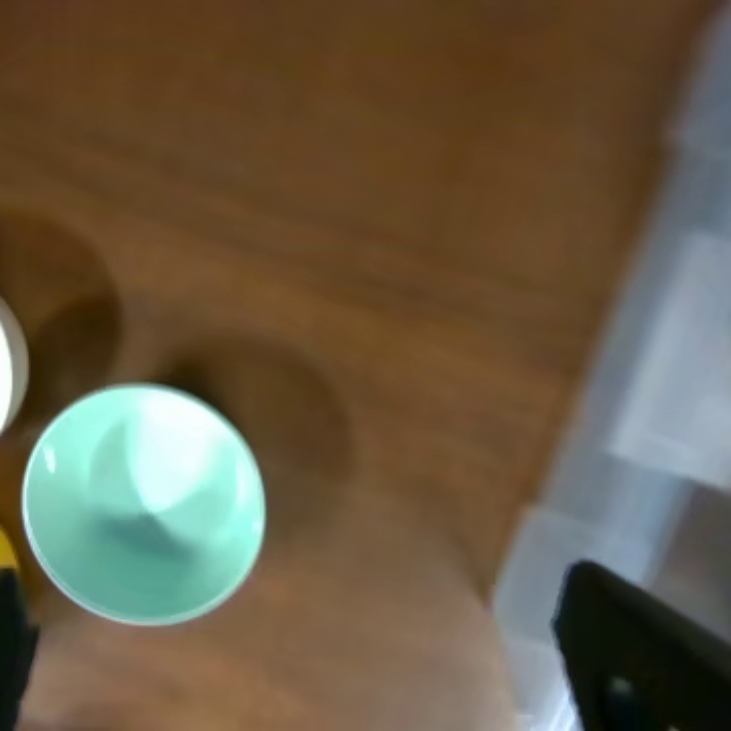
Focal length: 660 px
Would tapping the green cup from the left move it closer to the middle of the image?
yes
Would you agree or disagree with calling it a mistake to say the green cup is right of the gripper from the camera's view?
agree
